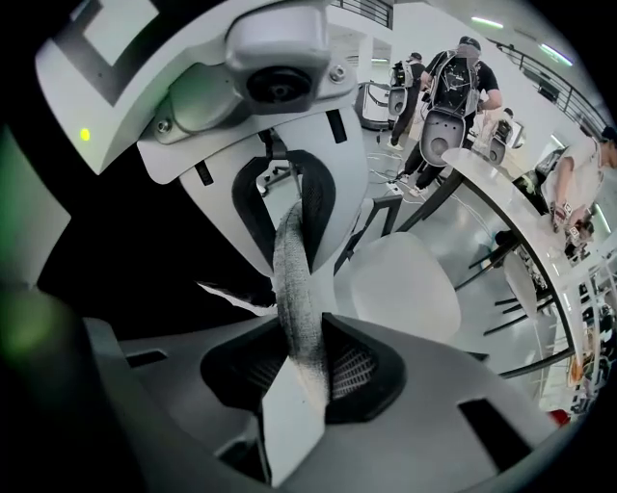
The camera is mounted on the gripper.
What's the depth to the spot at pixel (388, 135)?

2.60 meters

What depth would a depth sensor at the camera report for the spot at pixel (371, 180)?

1.56 meters

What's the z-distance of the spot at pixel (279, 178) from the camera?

1.51 meters

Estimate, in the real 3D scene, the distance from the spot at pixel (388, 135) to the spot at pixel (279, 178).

2.97 meters

